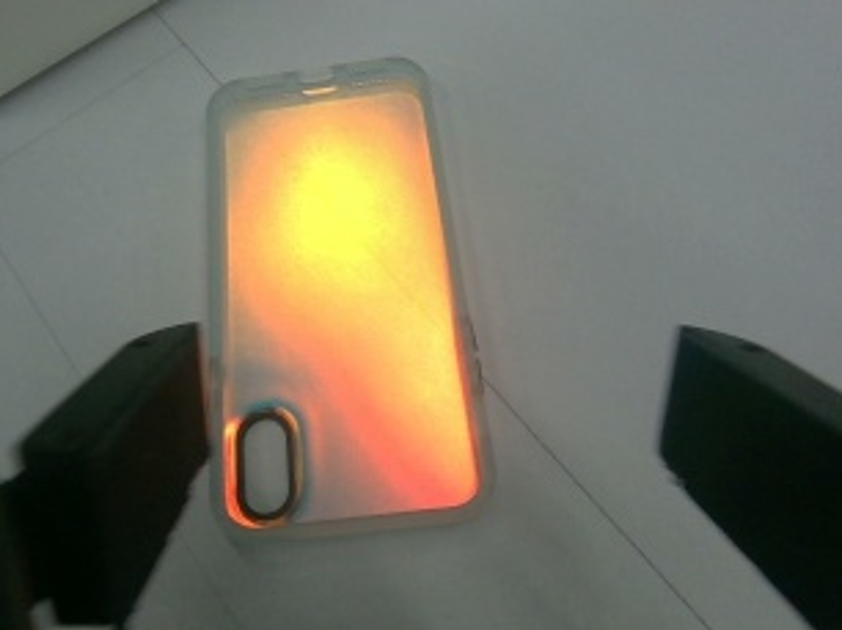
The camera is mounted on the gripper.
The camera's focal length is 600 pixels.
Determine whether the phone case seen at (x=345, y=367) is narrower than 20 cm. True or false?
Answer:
True.
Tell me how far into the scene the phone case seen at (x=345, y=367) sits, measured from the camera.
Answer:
Maybe 17.5 cm.
